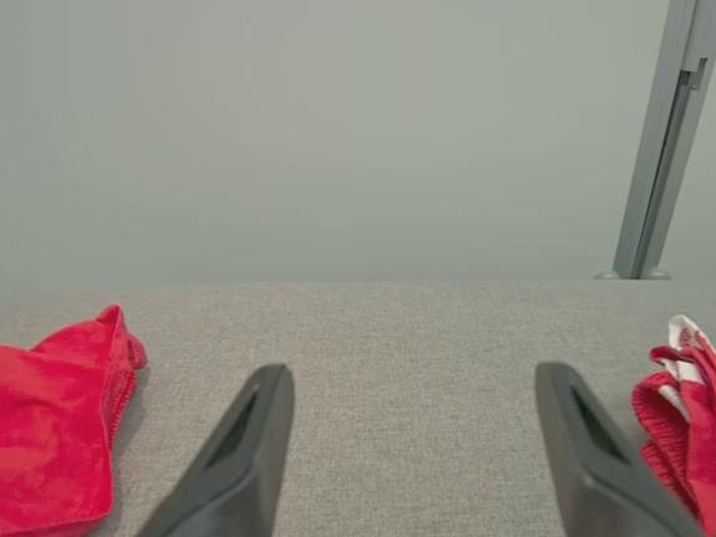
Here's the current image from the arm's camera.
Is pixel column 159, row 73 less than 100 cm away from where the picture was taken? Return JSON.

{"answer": true}

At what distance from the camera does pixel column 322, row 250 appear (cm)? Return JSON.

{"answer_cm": 78.7}

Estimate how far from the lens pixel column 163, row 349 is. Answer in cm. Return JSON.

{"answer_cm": 39.2}

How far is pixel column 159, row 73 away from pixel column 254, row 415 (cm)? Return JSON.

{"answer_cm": 68.8}

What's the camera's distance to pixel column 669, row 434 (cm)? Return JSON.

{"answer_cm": 24.7}

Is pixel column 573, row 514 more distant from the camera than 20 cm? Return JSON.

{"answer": false}

